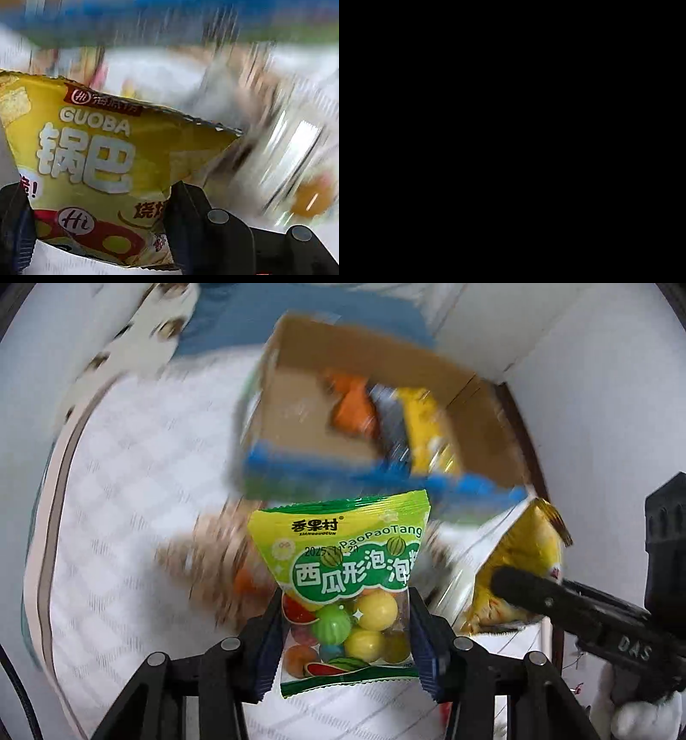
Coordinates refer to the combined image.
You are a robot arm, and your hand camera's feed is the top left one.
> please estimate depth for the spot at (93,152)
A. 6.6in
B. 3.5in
B.
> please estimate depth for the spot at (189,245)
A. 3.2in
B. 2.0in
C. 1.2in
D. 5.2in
A.
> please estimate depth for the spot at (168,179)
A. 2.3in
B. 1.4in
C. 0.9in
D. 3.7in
D.
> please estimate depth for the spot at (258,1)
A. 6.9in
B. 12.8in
A.
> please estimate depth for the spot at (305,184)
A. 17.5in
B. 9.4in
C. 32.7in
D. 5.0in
B.
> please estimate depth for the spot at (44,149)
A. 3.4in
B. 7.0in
A.
